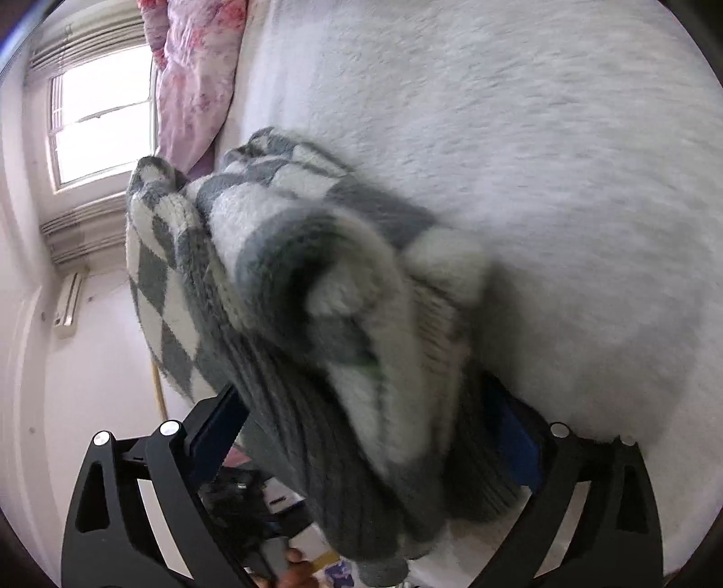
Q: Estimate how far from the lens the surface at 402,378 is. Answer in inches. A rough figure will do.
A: 3in
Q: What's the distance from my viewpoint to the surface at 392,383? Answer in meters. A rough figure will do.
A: 0.07m
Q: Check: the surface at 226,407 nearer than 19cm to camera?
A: yes
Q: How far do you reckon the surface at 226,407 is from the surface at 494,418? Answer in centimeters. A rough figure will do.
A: 9cm
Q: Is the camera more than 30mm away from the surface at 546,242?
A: yes
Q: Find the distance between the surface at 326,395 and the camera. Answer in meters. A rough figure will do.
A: 0.08m
